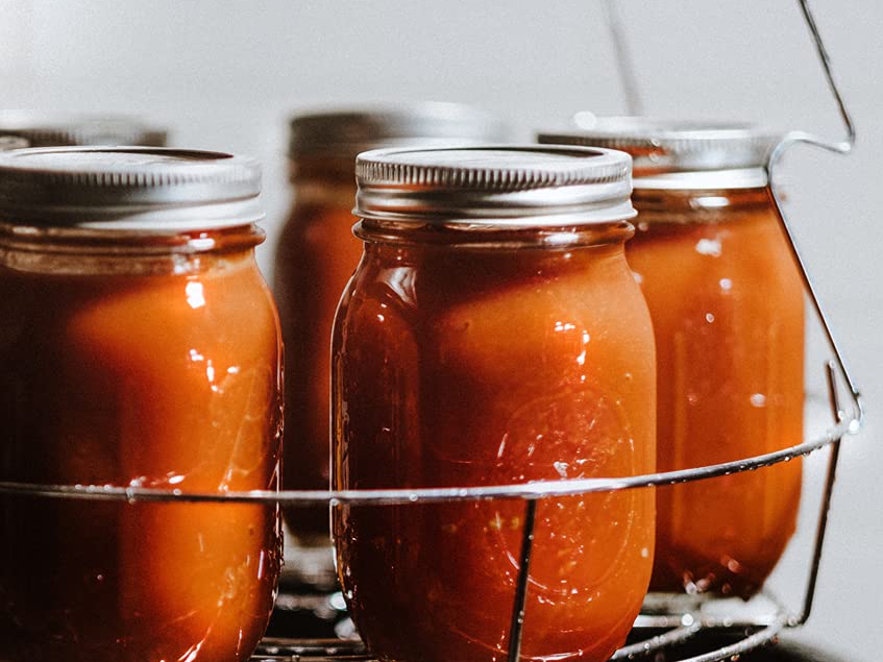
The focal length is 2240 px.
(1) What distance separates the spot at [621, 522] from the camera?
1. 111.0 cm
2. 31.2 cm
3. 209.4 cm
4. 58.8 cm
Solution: 4. 58.8 cm
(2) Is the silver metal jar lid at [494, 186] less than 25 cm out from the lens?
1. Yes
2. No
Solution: 2. No
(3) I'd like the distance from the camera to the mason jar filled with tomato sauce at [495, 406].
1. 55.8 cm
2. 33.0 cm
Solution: 1. 55.8 cm
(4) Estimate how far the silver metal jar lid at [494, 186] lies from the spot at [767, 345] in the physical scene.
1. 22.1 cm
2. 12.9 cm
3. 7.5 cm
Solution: 2. 12.9 cm
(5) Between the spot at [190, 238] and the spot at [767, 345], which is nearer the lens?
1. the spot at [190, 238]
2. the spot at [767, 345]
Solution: 1. the spot at [190, 238]
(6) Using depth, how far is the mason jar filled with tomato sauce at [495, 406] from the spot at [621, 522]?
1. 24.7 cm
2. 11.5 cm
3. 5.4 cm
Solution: 3. 5.4 cm
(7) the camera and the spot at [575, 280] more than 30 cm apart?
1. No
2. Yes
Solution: 2. Yes
